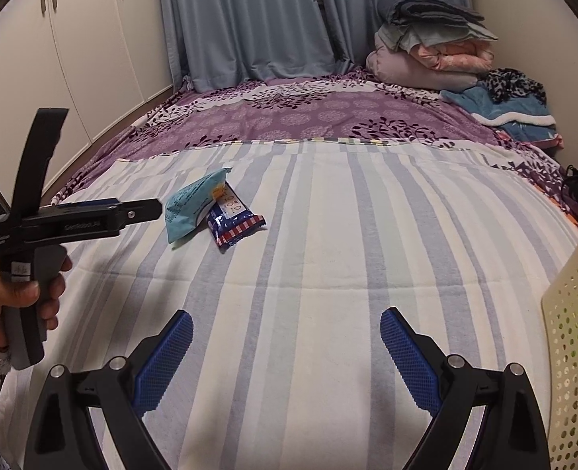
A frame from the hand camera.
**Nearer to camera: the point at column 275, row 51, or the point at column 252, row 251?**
The point at column 252, row 251

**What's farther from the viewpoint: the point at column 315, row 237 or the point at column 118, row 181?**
The point at column 118, row 181

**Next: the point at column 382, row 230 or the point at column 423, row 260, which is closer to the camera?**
The point at column 423, row 260

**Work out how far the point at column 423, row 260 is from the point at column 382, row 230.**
2.2 inches

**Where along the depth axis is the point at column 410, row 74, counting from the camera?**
34.9 inches

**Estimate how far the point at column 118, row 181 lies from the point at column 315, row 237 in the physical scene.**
23.9 inches

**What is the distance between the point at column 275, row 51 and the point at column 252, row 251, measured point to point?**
53.6 inches

